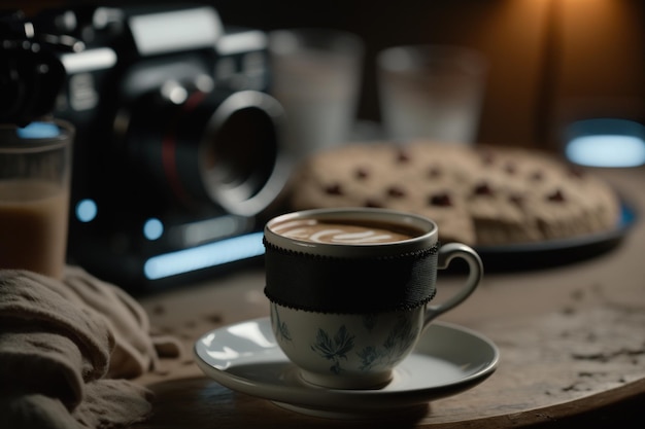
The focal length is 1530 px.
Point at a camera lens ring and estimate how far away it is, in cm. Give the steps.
Pixel: (245, 187)
Endpoints: (240, 214), (249, 91)
Span in the image = sqrt((249 - 240)^2 + (214 - 91)^2) = 123 px
True span: about 7.8 cm
Depth = focal length * true span / span in the image = 1530 * 7.8 / 123 = 97.0 cm
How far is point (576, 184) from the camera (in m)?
1.076
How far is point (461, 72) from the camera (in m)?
1.201
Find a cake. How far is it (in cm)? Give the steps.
Pixel: (461, 190)
Endpoints: (297, 172), (618, 206)
Span in the image = sqrt((618 - 297)^2 + (206 - 172)^2) = 323 px
True span: about 21.8 cm
Depth = focal length * true span / span in the image = 1530 * 21.8 / 323 = 103.3 cm
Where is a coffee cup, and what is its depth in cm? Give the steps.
Pixel: (357, 290)
Endpoints: (272, 323), (468, 247)
Span in the image = sqrt((468 - 272)^2 + (323 - 247)^2) = 210 px
True span: about 10.1 cm
Depth = focal length * true span / span in the image = 1530 * 10.1 / 210 = 73.6 cm
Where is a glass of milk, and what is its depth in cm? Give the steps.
Pixel: (316, 85)
Endpoints: (314, 29), (318, 150)
Span in the image = sqrt((318 - 314)^2 + (150 - 29)^2) = 121 px
True span: about 9.2 cm
Depth = focal length * true span / span in the image = 1530 * 9.2 / 121 = 116.3 cm
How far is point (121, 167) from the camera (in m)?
0.917
